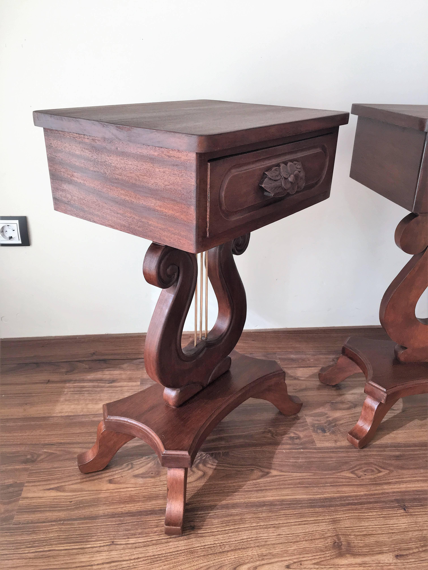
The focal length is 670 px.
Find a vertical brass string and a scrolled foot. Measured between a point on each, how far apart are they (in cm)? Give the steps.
Vertical brass string: at (195, 309), depth ≈ 104.0 cm
Scrolled foot: at (175, 500), depth ≈ 95.9 cm
Gap across the image ≈ 27.1 cm
Depth gap = 104.0 - 95.9 = 8.1 cm
Straight-line distance = sqrt(gap across the image^2 + depth gap^2) = sqrt(27.1^2 + 8.1^2) = 28.3 cm
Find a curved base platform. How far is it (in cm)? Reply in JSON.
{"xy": [184, 424], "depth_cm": 99.6}
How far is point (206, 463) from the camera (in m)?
1.08
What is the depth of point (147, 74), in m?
1.21
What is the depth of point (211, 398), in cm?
105.4
